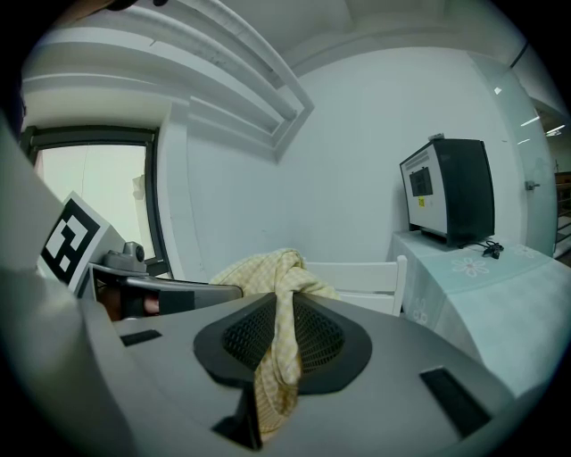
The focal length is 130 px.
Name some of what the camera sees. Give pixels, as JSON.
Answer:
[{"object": "garment", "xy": [281, 312]}]

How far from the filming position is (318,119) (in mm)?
1043

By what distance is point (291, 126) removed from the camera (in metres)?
1.195

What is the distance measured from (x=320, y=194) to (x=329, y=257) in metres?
0.580

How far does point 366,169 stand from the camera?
3.024 ft

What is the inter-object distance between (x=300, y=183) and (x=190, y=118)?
1.021 metres

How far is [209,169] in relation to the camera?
28.87 inches

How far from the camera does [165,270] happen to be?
618 mm

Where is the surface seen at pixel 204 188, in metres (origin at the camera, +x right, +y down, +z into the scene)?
(-0.469, -0.226, 0.700)

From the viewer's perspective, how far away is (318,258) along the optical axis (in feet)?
4.073

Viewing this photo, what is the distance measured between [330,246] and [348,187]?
20.95 inches

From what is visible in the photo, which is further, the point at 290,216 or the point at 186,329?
the point at 290,216

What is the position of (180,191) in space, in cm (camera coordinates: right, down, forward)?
(-49.3, -17.0, 52.9)

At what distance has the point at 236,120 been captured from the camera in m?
0.954

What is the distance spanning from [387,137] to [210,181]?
4.330 feet

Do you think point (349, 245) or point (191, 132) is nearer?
point (191, 132)

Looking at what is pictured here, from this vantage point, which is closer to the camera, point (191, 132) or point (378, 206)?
point (191, 132)

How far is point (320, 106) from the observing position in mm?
1001
